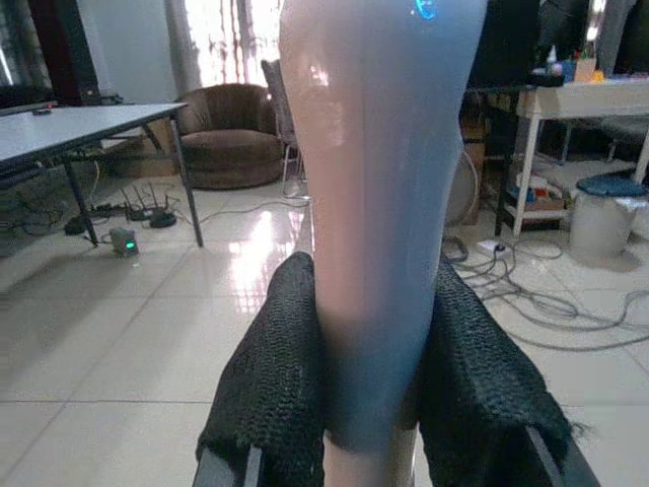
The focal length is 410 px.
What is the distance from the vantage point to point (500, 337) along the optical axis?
68 millimetres

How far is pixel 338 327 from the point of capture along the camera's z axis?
0.07 meters

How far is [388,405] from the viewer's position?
0.07 metres

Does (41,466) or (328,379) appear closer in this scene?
(328,379)

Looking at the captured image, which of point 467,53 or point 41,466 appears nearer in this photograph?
point 467,53

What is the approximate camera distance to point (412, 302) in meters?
0.06

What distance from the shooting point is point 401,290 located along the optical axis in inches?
2.45

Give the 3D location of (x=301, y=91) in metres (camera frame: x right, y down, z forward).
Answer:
(-0.004, -0.022, 0.060)

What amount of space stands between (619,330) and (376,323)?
1430 millimetres

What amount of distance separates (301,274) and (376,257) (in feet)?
0.07

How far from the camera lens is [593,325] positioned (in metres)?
1.22

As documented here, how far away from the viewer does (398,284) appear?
0.06 metres

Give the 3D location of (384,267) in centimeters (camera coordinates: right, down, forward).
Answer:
(0.8, 0.3, 6.1)

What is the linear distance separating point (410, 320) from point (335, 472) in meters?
0.04

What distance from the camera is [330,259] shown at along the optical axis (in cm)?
6.4

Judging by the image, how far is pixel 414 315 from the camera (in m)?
0.07

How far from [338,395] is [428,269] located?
1.12 inches

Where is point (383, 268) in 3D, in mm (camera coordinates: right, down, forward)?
(8, 3, 61)

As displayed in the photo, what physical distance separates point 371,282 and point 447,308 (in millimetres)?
20

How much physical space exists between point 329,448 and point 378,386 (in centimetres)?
2.3
